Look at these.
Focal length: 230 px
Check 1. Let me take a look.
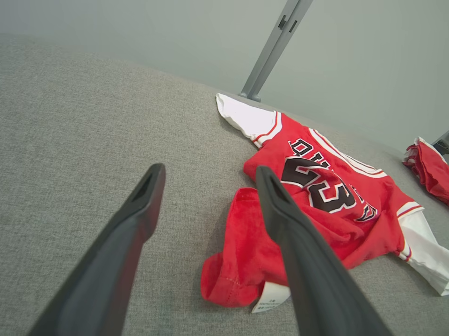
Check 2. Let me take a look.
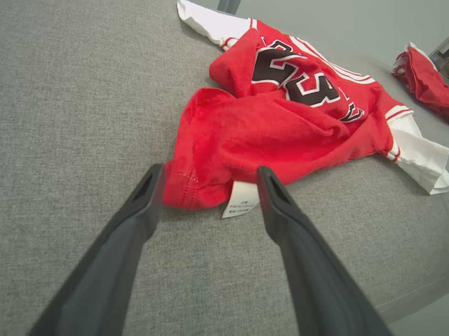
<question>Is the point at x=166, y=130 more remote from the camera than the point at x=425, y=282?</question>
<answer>no</answer>
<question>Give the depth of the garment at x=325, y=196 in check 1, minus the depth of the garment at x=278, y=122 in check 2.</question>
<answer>7.0 cm</answer>
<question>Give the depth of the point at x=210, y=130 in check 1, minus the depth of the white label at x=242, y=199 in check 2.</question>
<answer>15.3 cm</answer>
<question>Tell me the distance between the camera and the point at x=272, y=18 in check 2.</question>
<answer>71.4 cm</answer>
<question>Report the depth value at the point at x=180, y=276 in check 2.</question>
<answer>13.9 cm</answer>
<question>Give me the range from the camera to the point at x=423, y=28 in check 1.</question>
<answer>70.2 cm</answer>
